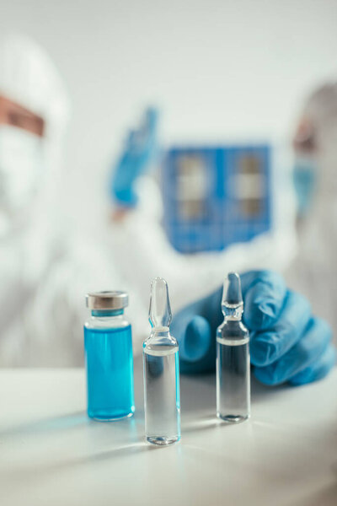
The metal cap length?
2.1 cm
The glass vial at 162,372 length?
8.1 cm
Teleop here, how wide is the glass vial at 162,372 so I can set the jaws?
1.6 cm
